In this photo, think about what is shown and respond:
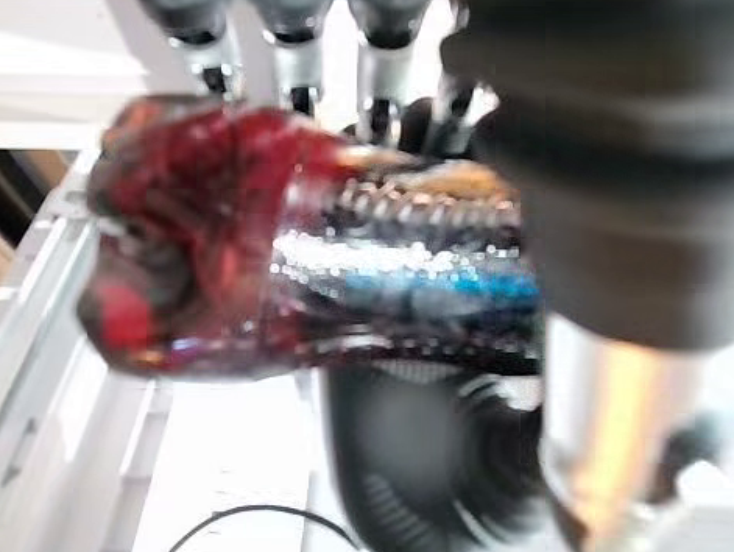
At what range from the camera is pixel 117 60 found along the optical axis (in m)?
0.23

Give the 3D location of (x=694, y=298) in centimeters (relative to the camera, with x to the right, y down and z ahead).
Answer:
(4.1, 0.3, 6.2)

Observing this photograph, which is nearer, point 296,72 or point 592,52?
point 592,52

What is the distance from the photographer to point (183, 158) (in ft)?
0.32

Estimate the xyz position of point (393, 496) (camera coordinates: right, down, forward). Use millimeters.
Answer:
(9, 75, 164)

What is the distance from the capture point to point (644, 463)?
8.3cm

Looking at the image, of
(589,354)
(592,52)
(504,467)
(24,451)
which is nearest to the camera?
(592,52)

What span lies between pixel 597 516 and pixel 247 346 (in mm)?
76

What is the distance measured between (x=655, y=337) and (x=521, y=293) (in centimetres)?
3.6

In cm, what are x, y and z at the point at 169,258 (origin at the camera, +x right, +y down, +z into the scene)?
(-4.0, -0.4, 9.9)

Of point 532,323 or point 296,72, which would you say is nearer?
point 532,323

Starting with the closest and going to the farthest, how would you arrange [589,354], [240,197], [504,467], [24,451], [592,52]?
[592,52] < [589,354] < [240,197] < [504,467] < [24,451]

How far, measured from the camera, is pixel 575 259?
0.07 m

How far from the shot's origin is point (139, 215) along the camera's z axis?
0.10 meters

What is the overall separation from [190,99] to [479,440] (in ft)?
0.41

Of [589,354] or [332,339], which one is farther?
[332,339]

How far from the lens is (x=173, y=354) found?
100mm

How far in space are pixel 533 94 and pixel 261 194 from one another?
59 mm

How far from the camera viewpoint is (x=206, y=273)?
0.10 metres

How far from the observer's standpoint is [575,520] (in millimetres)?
97

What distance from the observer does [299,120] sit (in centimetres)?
10.8

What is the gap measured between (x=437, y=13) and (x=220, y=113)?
10.4 centimetres

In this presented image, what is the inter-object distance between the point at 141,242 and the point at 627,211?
86 millimetres
